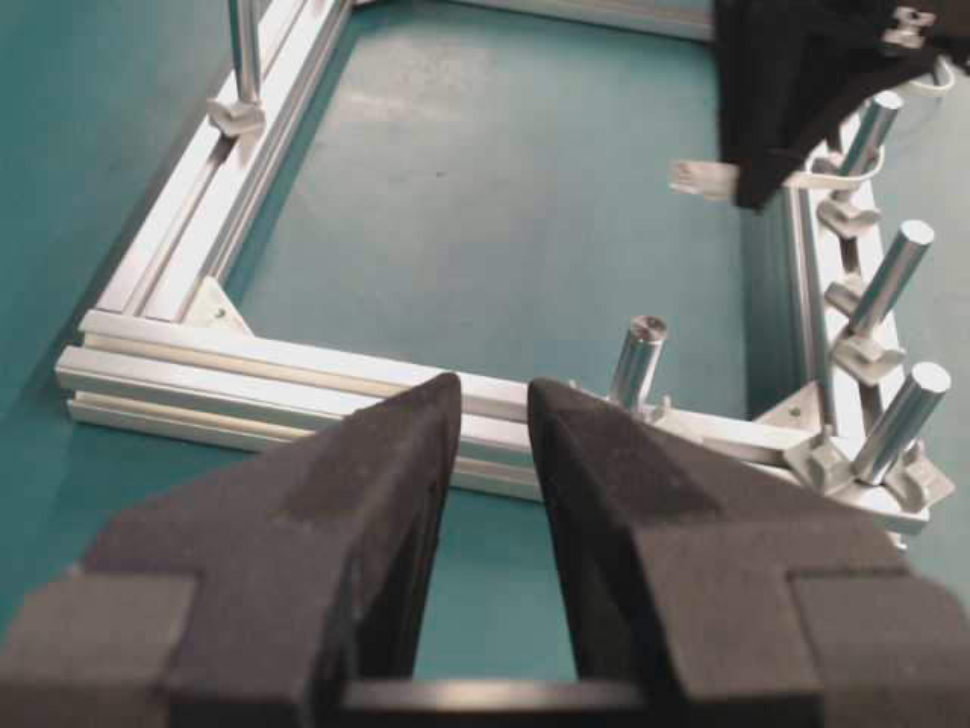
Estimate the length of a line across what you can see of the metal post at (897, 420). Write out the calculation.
Physical size ~ 1.2 cm
Edges: (885, 412), (917, 434)
Size in pixels = sqrt((917 - 885)**2 + (434 - 412)**2) = 39 px
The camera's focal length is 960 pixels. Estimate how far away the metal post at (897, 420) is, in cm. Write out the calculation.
Distance = focal length * physical size / size in pixels = 960 * 1.2 / 39 = 29.5 cm
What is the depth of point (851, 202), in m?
0.43
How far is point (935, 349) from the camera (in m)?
0.42
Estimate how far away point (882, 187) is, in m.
0.49
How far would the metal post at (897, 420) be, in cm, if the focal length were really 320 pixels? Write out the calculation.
Distance = focal length * physical size / size in pixels = 320 * 1.2 / 39 = 9.8 cm
